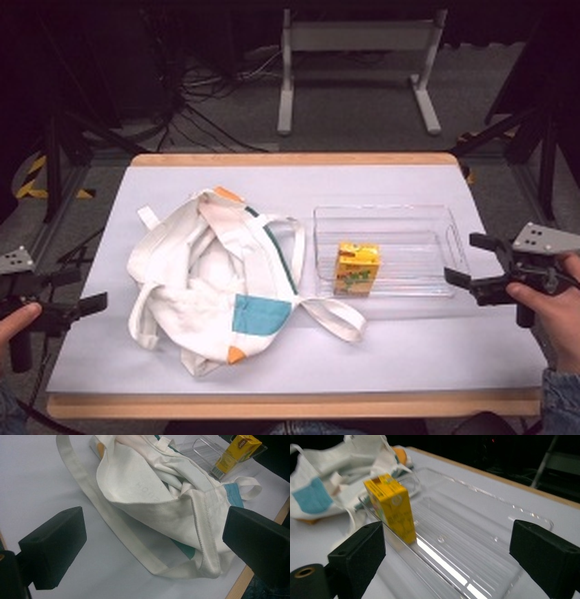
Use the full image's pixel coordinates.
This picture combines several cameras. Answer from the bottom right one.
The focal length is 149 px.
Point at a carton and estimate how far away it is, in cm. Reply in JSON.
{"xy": [390, 511], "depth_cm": 20.1}
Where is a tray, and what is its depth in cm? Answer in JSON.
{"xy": [468, 537], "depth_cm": 28.5}
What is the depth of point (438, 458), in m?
0.608
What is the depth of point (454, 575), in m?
0.230
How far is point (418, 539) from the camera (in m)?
0.285
